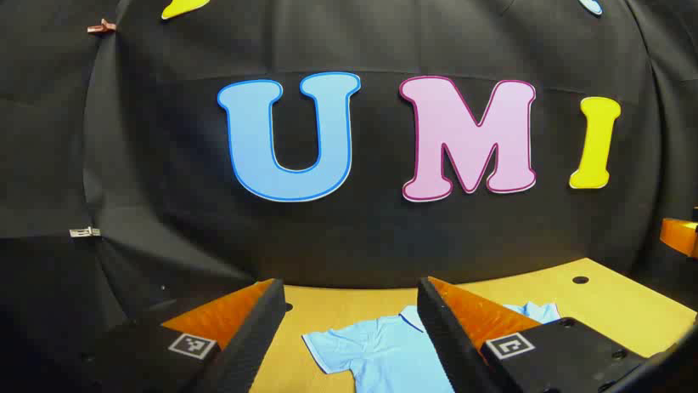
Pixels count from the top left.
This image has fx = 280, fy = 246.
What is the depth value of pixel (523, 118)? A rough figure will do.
53 centimeters
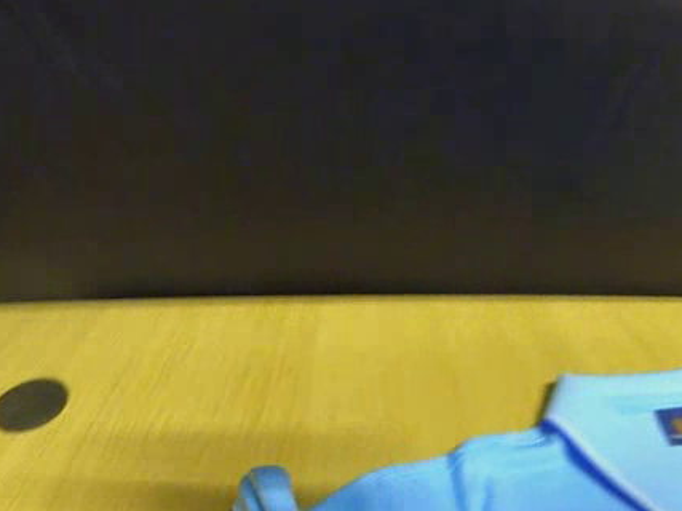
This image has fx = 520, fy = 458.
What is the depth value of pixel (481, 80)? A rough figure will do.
24 centimeters
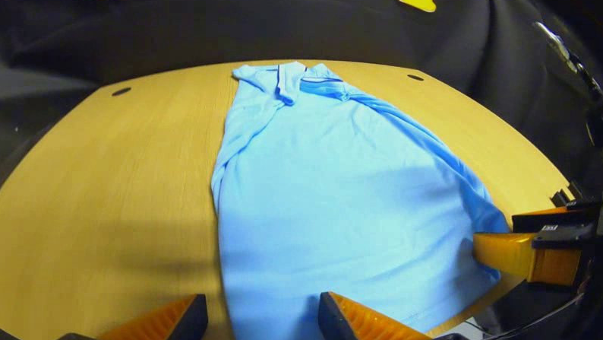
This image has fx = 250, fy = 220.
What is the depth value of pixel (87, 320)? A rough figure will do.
9 centimeters
